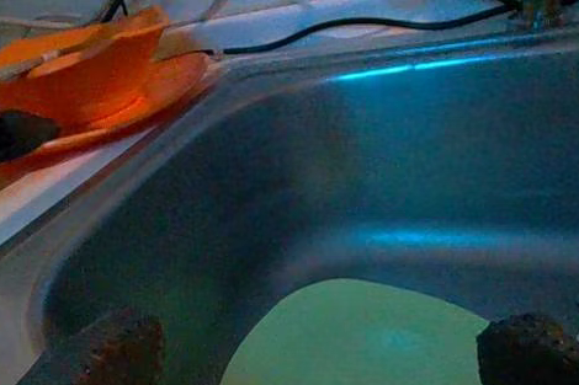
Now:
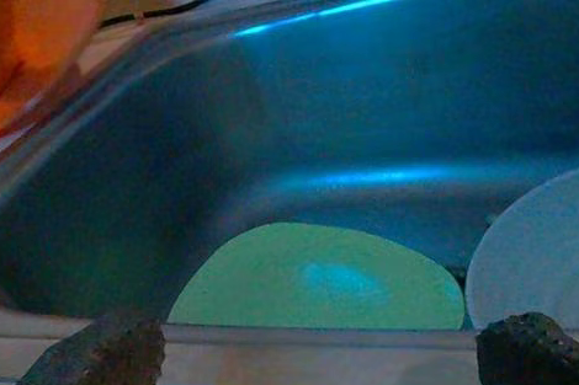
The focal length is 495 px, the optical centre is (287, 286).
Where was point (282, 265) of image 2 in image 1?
[350, 323]
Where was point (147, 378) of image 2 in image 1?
on the gripper
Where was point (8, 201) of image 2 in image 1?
[85, 237]
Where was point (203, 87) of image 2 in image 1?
[286, 131]
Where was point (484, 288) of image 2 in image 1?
out of view
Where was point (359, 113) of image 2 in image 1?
[444, 171]
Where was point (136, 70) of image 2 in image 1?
[220, 108]
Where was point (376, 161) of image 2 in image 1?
[456, 222]
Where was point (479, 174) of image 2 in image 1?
[570, 247]
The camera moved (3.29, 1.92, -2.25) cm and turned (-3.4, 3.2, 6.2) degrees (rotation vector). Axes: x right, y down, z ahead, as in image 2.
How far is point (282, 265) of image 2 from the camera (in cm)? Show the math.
Match in image 1: (350, 323)
Lens distortion: small
Corrected for the turn = (350, 323) rotated by (3.4, -3.2, -6.2) degrees = (324, 288)
Disparity in x = 324 − 282 = 42 px
Pixels from centre = 324 − 287 = 37 px
Depth = (focal length × move right − pixels from centre × move ahead) ÷ disparity = (495 × 3.29 − 37 × (-2.25)) ÷ 42 = (1628.55 − (-83.25)) ÷ 42 = 1711.8 ÷ 42 = 40.8 cm
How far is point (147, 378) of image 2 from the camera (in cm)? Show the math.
Match in image 1: it moves with the camera, so can't triangulate
Depth ≈ 9.4 cm
